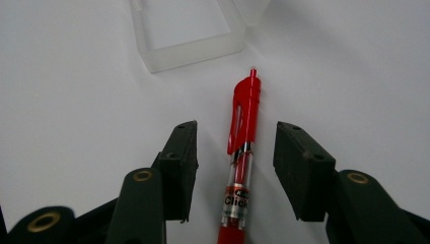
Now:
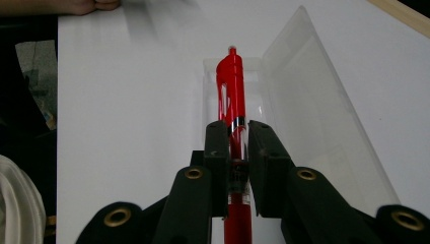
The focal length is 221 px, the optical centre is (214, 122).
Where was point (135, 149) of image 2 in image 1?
[52, 11]
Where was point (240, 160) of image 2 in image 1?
on the gripper
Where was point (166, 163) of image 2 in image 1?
[91, 14]
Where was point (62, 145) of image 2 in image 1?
out of view
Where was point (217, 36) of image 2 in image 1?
out of view
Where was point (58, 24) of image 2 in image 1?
out of view
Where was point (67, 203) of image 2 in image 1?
out of view
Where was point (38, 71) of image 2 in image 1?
out of view
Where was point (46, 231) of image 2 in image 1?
out of view
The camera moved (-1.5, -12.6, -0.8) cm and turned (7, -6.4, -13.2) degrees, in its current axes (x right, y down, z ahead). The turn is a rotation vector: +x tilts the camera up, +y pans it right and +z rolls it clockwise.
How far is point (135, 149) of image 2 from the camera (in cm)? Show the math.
Same point in image 1: (52, 11)
Lens distortion: small
Without the rotation = (52, 11) rotated by (-7, 6.4, 13.2) degrees = (117, 22)
Disparity in y = 22 - 149 = -127 px
Pixels from centre = 22 - 122 = -100 px
Depth = (focal length * move down - pixels from centre * move ahead) / disparity = (221 * (-12.6) - (-100) * (-0.8)) / (-127) = (-2784.6 - 80) / (-127) = -2864.6 / (-127) = 22.6 cm
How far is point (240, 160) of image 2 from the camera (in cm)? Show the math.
Same point in image 1: it moves with the camera, so can't triangulate
Estimated depth: about 8.7 cm
